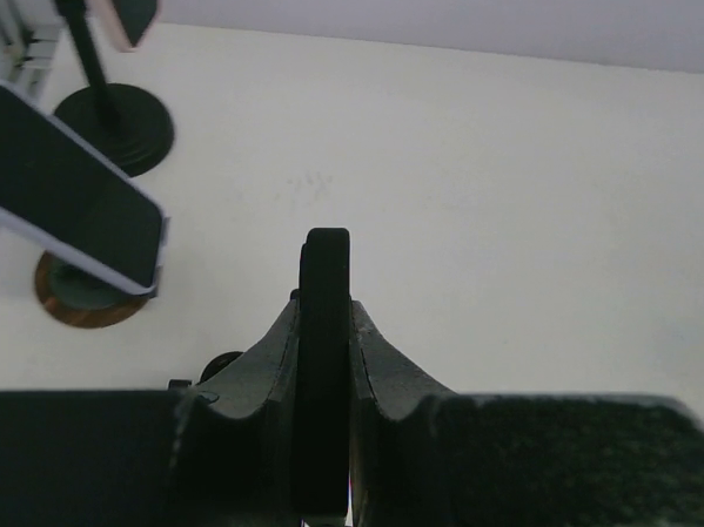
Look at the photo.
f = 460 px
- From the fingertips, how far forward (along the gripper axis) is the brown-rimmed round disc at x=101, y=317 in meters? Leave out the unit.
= 0.104
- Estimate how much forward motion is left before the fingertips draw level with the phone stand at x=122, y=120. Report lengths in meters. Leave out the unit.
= 0.291
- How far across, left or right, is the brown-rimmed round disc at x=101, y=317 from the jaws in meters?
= left by 0.173
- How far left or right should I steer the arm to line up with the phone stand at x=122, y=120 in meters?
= left by 0.194
